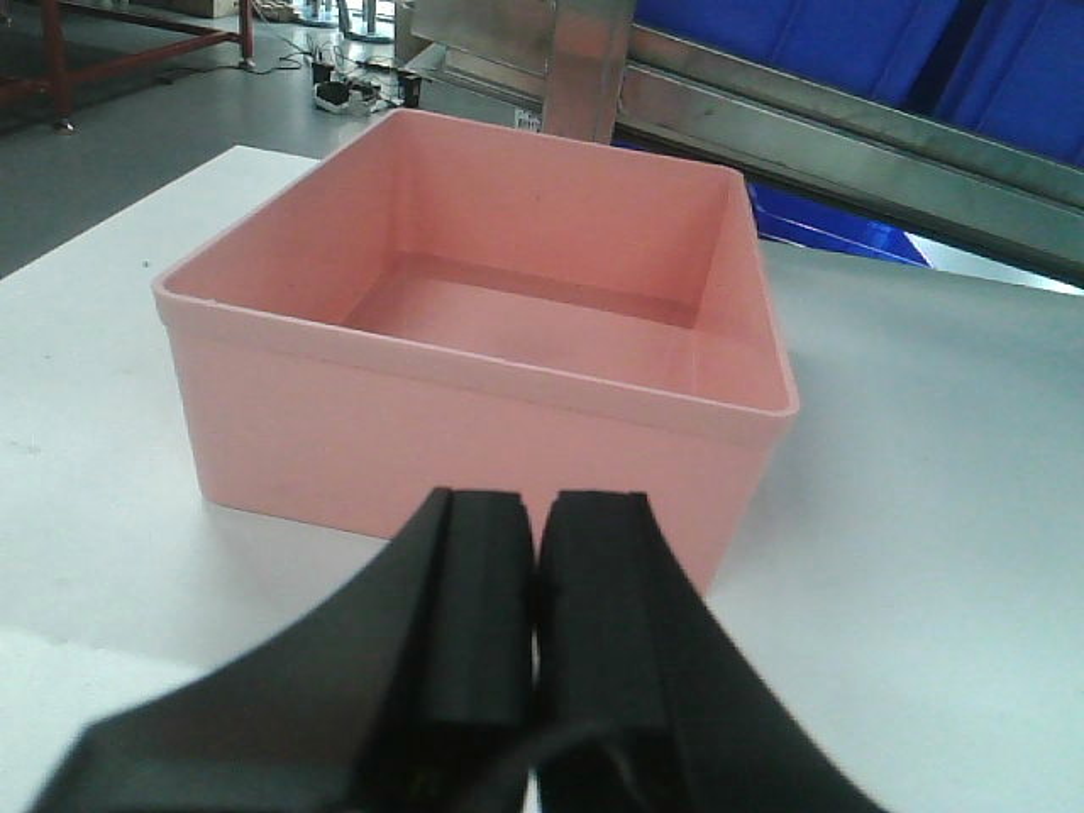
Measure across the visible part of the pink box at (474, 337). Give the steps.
Real size ≈ 23.0 cm
Opposite edges: (157, 280), (797, 396)
Apparent size = √((797 - 157)² + (396 - 280)²) = 650 px
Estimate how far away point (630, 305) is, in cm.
57.9
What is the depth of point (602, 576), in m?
0.09
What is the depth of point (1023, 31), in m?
0.70
